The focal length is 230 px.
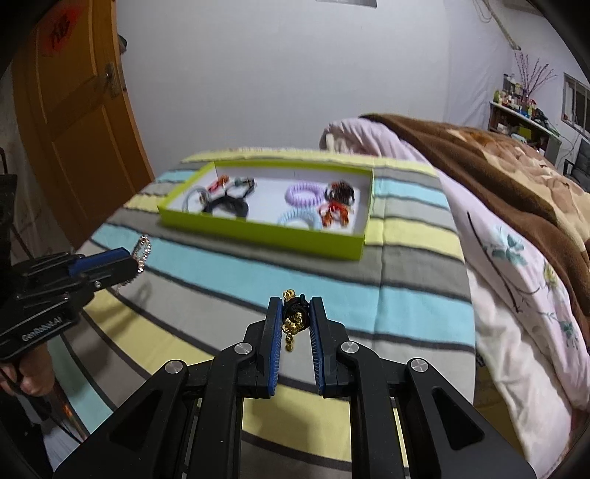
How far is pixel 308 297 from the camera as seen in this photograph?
0.194 m

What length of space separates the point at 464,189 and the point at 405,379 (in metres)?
0.485

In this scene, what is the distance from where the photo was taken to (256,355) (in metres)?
0.073

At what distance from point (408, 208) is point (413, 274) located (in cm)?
11.0

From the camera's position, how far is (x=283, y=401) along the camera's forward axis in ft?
0.432

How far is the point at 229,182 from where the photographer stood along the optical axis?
14.38 inches

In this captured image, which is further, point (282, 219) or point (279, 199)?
point (279, 199)

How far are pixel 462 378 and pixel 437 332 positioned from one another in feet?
0.156

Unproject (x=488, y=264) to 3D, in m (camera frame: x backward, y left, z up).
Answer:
(-0.274, -0.326, -0.028)

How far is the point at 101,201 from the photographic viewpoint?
0.940m

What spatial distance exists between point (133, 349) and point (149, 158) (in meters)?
1.404

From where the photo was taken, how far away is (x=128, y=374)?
14.0 centimetres

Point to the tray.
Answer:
(258, 230)

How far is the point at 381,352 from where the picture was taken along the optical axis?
0.488ft

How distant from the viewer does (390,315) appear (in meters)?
0.169

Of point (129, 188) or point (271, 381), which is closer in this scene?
point (271, 381)

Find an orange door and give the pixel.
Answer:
(74, 129)

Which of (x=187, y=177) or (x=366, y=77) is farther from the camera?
(x=366, y=77)

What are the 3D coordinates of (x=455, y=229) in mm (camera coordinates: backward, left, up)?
(-234, -206, 23)
